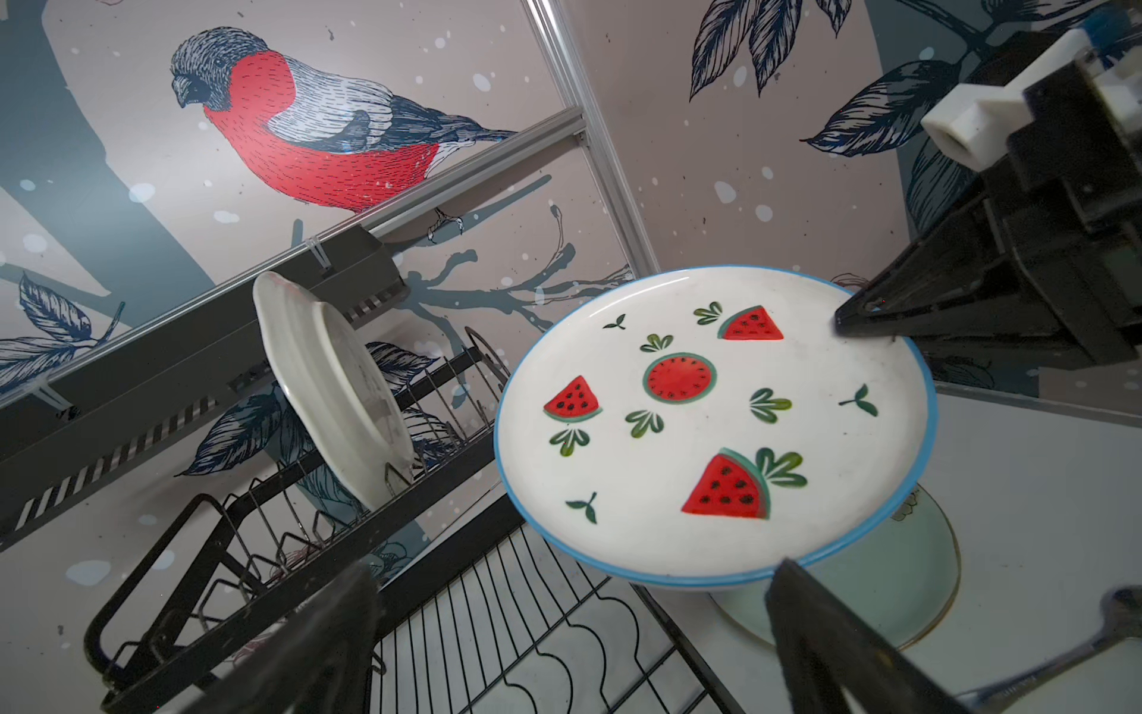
Input: Identify whichever of the watermelon-patterned plate at pixel [711, 440] and the white patterned plate at pixel [327, 373] lies farther from the camera.
Output: white patterned plate
Input: Is the watermelon-patterned plate at pixel [711, 440]'s width bigger than 0.1 meters? True or false?
Output: True
Input: I need the actual distance from the white patterned plate at pixel [327, 373] to the watermelon-patterned plate at pixel [711, 440], not the on-screen one. Use meters. Digits only.
Output: 0.222
